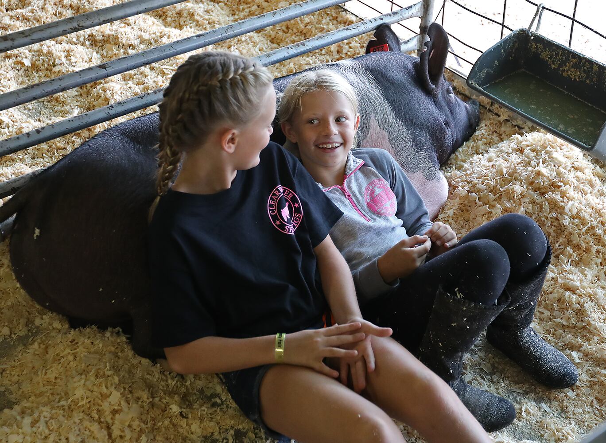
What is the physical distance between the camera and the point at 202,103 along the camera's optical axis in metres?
1.24

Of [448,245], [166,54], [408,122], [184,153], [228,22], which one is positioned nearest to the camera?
[184,153]

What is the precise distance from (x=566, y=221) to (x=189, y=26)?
234 cm

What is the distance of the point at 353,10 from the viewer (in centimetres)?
391

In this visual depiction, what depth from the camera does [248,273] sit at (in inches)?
53.7

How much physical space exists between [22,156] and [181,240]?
5.35ft

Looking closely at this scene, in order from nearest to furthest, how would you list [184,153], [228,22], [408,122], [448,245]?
[184,153], [448,245], [408,122], [228,22]

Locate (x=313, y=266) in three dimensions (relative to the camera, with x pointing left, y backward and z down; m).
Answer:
(-0.03, -1.48, 0.11)

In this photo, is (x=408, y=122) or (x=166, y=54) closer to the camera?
(x=166, y=54)

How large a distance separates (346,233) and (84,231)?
27.4 inches

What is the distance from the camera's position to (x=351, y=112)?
1.70m

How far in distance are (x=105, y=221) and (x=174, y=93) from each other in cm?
50

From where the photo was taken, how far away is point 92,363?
167 centimetres

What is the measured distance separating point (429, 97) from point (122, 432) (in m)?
1.68

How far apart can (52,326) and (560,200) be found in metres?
1.68

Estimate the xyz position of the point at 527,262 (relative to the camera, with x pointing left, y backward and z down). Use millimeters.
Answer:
(-542, -1471, 98)

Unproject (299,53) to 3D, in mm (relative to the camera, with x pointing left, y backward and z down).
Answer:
(13, -2334, -644)

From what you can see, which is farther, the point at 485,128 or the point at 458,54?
the point at 458,54

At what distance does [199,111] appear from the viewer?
1.24m

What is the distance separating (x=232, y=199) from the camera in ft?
4.55

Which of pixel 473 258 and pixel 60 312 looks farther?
pixel 60 312

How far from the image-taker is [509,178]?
7.14ft

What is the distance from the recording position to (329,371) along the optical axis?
1.28 metres
